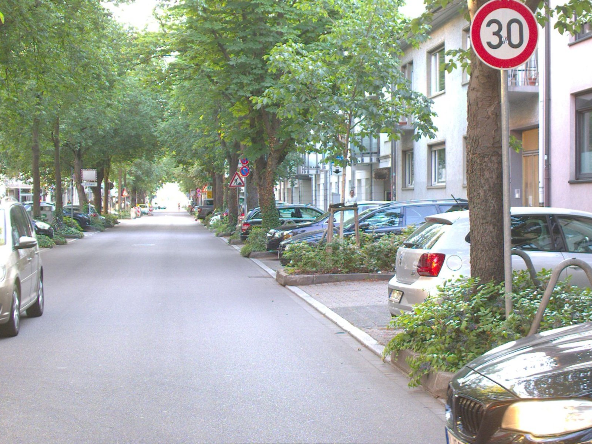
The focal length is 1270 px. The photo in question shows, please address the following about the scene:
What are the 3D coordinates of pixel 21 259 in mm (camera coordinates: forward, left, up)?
(14999, 3246, -438)

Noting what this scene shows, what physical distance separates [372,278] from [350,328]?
7.62 meters

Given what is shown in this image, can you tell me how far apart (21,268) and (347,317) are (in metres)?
4.61

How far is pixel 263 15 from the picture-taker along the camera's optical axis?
34982mm

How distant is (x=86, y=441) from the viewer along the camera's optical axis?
26.4 feet

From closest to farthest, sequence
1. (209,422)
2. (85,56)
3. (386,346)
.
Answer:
(209,422) < (386,346) < (85,56)

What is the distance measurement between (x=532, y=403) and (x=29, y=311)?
1038cm

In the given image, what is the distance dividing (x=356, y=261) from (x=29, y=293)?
10.2m

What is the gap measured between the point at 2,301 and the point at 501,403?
9.75m

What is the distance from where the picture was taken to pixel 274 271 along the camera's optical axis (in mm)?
28764

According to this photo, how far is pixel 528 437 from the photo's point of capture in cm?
545

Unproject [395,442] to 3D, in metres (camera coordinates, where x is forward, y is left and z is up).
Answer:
(8.31, -0.65, -1.43)

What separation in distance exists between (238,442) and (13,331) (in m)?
7.70

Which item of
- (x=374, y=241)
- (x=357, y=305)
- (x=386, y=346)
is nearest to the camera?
(x=386, y=346)

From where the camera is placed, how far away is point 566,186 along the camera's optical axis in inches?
1142

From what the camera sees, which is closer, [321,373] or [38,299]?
[321,373]

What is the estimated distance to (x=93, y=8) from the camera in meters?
33.6

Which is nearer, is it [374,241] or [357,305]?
[357,305]

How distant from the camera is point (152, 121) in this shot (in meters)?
75.9

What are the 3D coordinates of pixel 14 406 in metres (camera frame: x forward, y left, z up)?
(9.53, 2.12, -1.38)

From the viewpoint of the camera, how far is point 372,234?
25983mm

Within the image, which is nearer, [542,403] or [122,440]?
[542,403]

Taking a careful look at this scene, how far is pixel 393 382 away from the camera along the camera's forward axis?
36.3ft
